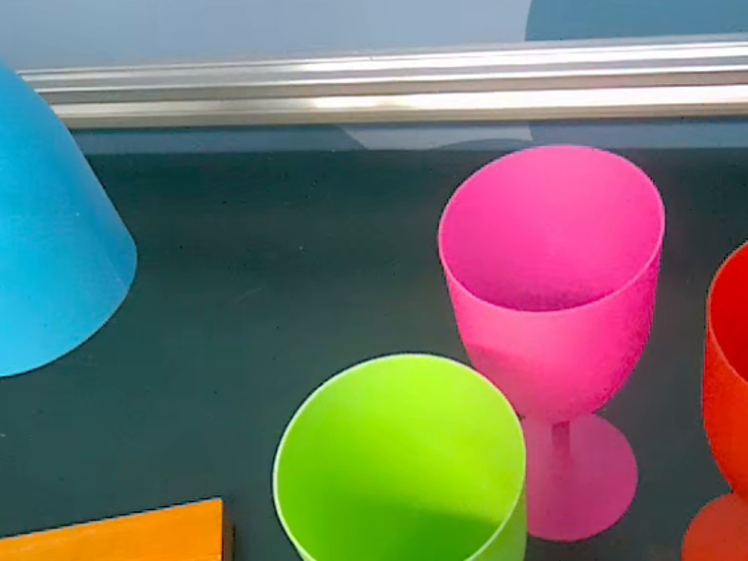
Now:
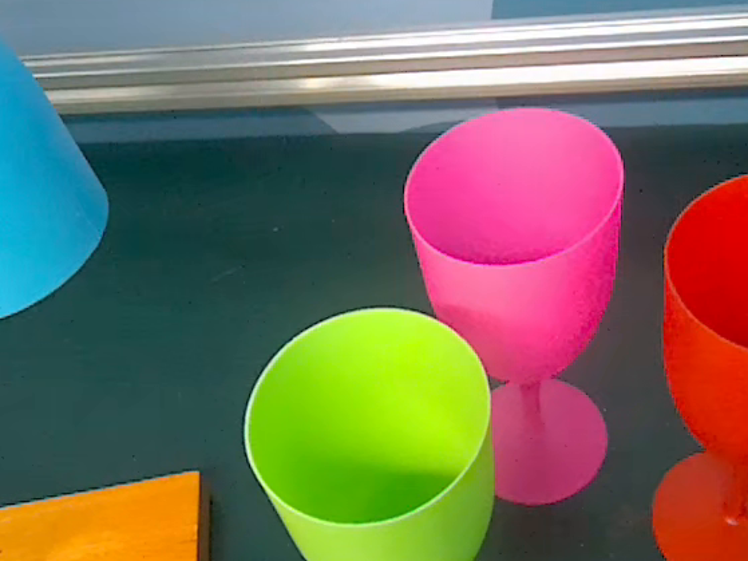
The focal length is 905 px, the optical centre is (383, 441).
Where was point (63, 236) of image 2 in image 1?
[90, 288]
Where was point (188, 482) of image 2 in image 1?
[211, 510]
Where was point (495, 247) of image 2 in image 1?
[531, 292]
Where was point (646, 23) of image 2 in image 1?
[685, 48]
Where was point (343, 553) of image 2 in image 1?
out of view
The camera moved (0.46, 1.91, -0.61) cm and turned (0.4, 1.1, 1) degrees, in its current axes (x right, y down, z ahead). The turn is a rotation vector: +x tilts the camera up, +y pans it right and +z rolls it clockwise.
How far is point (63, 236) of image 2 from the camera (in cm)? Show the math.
In image 1: (90, 288)
Lens distortion: small, but non-square pixels can throw off triangulation
Depth: about 32.8 cm
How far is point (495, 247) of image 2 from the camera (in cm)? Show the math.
In image 1: (531, 292)
Lens distortion: small, but non-square pixels can throw off triangulation
Depth: about 40.5 cm
